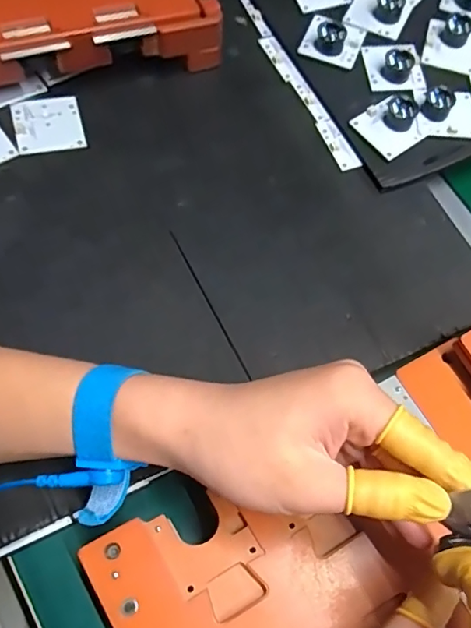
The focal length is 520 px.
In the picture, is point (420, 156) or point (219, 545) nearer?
point (219, 545)

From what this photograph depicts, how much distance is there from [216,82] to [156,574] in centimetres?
35.9

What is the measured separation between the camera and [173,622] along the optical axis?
0.761ft

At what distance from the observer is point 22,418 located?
0.236 meters

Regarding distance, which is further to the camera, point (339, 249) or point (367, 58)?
point (367, 58)

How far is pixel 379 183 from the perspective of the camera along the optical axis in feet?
1.283

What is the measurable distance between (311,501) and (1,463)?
172mm

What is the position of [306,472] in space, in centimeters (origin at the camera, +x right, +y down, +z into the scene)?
(2.8, 6.3, 19.5)

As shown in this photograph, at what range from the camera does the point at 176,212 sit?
375mm

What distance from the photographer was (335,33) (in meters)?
0.432

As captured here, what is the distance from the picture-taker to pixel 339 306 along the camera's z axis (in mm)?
346

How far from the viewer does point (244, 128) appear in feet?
1.363

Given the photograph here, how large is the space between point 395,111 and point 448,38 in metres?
0.099

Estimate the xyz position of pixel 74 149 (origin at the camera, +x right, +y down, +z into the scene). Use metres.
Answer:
(-0.109, -0.109, 0.401)

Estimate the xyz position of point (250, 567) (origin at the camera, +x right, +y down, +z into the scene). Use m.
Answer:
(0.007, 0.130, 0.245)

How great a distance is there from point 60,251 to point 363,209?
0.689 feet

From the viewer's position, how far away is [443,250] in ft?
1.212

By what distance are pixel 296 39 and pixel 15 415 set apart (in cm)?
37.1

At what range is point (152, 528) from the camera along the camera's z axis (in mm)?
254

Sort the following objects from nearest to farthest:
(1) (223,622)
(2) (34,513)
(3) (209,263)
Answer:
(1) (223,622) < (2) (34,513) < (3) (209,263)

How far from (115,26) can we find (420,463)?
0.354 metres

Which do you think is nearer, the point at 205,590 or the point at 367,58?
the point at 205,590

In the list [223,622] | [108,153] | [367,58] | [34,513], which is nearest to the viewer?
[223,622]
